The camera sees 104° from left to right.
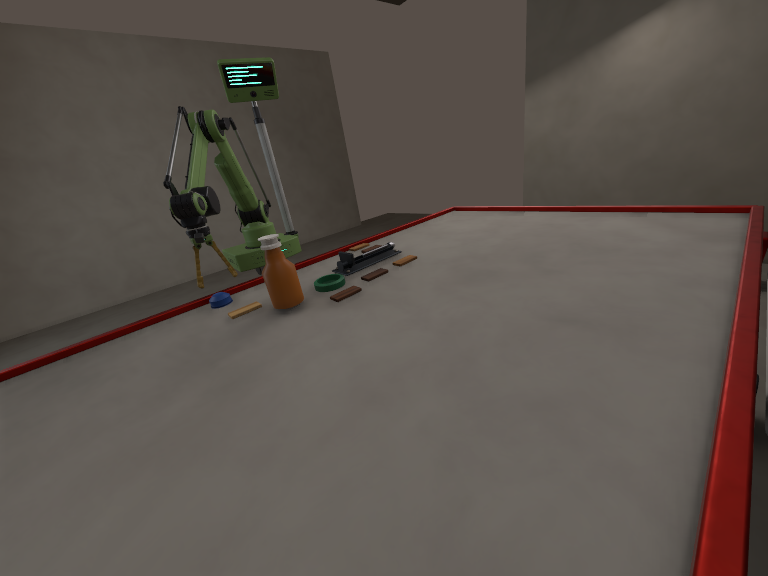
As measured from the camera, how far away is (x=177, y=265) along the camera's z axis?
4296 millimetres

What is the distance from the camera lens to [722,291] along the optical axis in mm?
659

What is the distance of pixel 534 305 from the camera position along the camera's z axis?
733mm

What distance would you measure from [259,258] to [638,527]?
1.705 meters

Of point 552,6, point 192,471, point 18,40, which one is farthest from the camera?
point 18,40

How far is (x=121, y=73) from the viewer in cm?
355.8

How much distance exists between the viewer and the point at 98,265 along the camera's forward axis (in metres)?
3.749

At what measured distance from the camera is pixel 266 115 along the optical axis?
15.374 feet

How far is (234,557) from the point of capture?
1.118 feet

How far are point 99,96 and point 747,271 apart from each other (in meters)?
5.448

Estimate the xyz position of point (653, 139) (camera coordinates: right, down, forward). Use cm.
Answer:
(218.5, -120.4, 242.3)

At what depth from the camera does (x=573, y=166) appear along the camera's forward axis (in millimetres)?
2894

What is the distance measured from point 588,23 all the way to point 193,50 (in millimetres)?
4560

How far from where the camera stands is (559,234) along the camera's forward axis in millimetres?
1194

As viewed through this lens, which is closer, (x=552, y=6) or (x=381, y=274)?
(x=381, y=274)

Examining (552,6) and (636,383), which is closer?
(636,383)

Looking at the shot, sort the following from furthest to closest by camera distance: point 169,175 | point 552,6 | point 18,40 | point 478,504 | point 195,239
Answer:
point 18,40 > point 552,6 > point 169,175 > point 195,239 > point 478,504

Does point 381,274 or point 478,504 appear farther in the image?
point 381,274

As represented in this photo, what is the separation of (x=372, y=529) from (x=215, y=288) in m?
4.163

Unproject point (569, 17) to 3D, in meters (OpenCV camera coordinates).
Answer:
(1.563, -2.279, 2.519)

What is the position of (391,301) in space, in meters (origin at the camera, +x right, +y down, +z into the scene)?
(0.022, 0.040, 0.884)

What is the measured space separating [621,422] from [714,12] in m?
3.171

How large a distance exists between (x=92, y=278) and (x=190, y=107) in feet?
8.395
